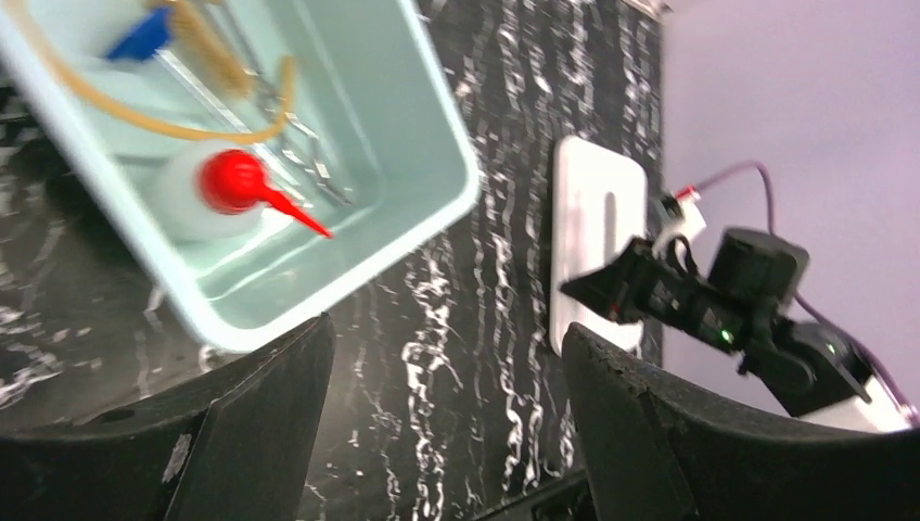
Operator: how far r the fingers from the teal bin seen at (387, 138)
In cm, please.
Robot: Something like 26cm.
